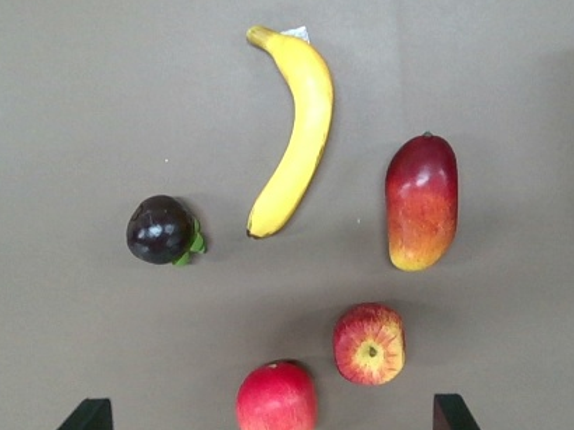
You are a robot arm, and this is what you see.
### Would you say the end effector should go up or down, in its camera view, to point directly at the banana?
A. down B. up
B

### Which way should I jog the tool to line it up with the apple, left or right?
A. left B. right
B

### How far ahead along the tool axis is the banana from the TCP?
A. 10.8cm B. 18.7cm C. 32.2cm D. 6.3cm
C

